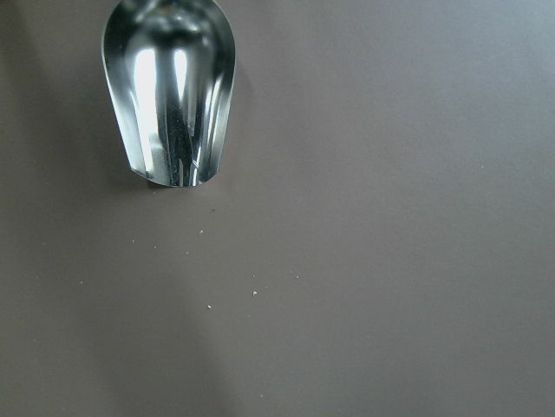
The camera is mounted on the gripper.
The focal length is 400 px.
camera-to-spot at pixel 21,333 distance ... 328 millimeters.
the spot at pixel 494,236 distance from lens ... 342 millimeters.
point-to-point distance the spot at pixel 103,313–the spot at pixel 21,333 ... 69 millimeters.
